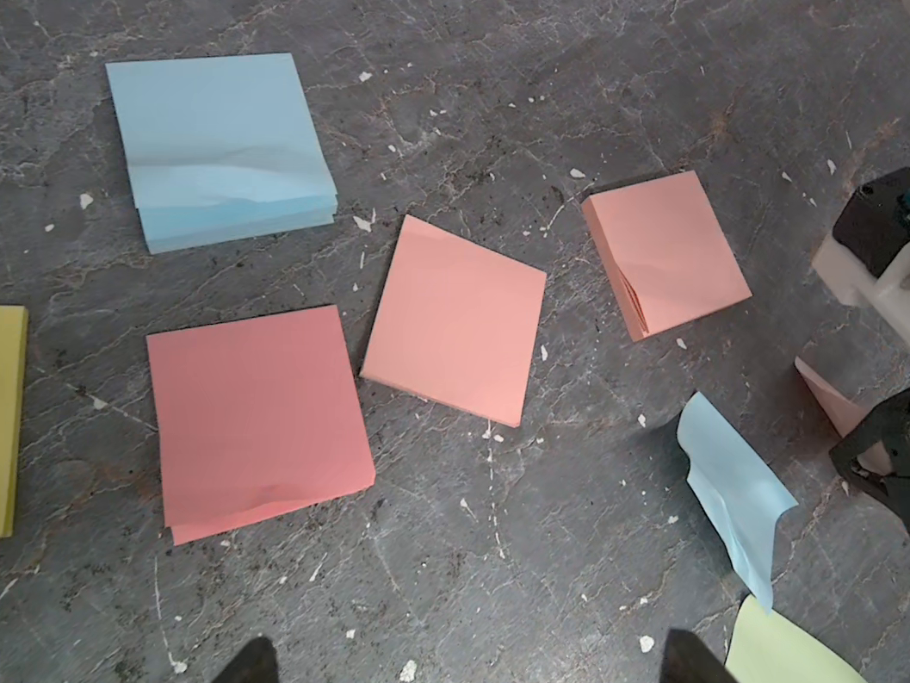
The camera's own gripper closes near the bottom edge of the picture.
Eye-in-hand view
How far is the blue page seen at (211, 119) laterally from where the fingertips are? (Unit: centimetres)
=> 10.8 cm to the left.
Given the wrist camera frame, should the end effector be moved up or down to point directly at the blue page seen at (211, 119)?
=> Nudge it up.
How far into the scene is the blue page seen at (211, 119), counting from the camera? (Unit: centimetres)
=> The camera is 24.1 cm from the blue page seen at (211, 119).
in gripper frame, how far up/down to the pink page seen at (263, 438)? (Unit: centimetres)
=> The TCP, moving up or down in the gripper's frame to center on the pink page seen at (263, 438), needs to go 4.0 cm down.
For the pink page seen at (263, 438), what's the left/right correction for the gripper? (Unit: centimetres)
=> It comes to 7.9 cm to the left.
